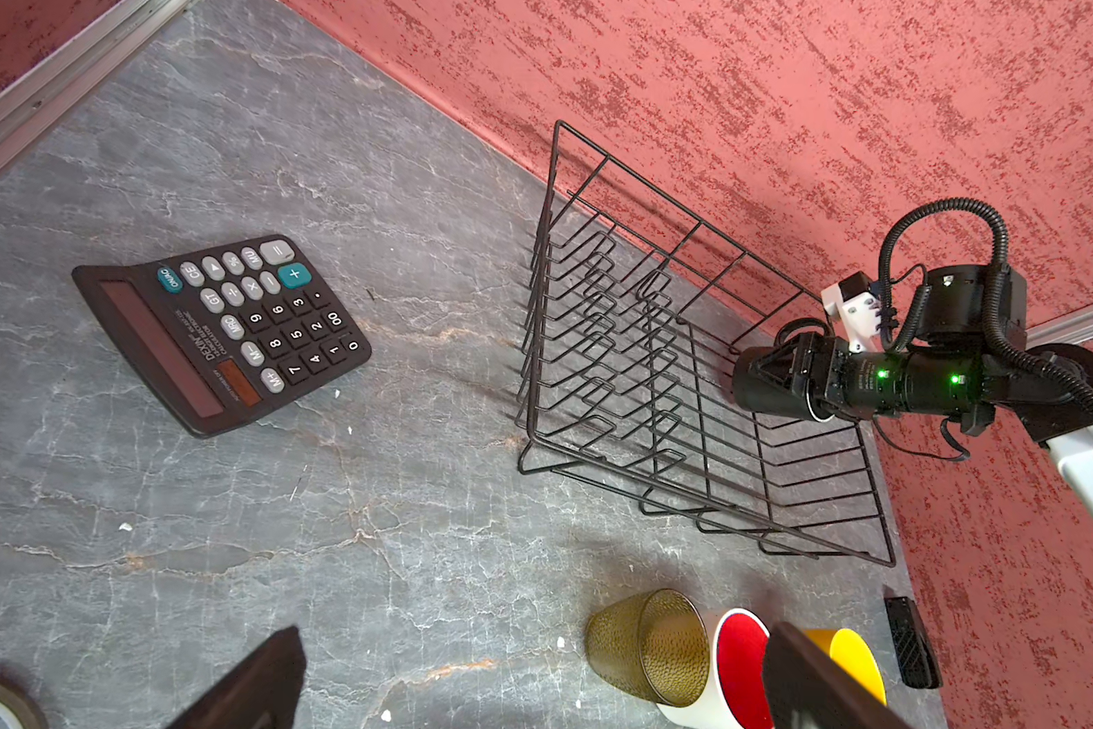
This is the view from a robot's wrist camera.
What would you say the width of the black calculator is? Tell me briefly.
Probably around 14 cm.
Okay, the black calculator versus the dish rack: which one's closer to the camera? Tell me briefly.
The black calculator.
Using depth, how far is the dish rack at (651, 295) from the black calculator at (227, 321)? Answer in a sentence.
My estimate is 48 cm.
